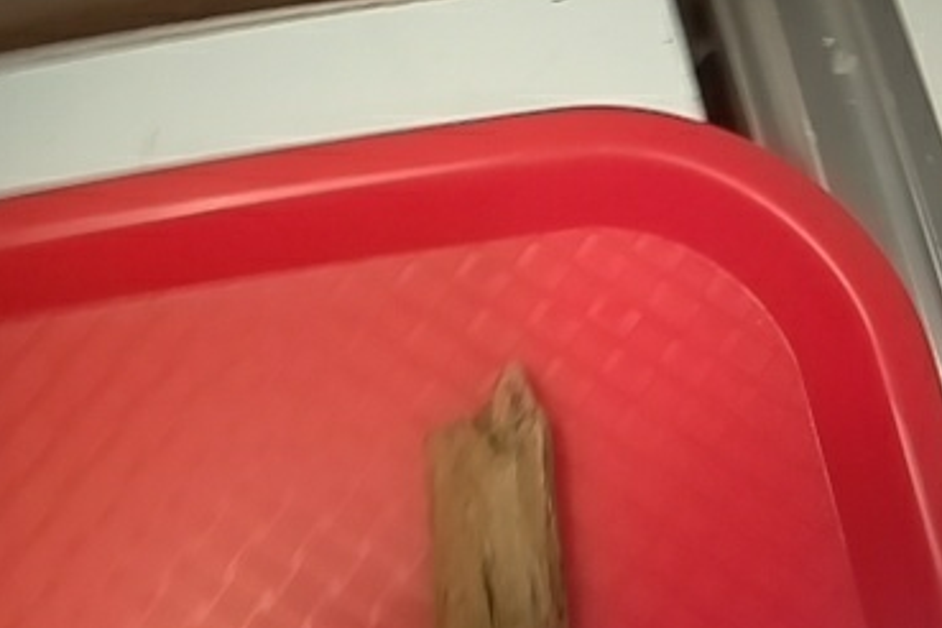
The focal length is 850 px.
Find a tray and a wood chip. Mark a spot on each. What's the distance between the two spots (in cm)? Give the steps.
Tray: at (75, 450), depth ≈ 14.7 cm
Wood chip: at (501, 578), depth ≈ 13.4 cm
Offset in the image plane ≈ 7.8 cm
Depth offset = 14.7 − 13.4 = 1.3 cm
Total distance = √(offset in the image plane² + depth offset²) = √(7.8² + 1.3²) = 7.9 cm
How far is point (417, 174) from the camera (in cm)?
14.9
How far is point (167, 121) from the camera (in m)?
0.170
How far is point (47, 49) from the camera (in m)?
0.174
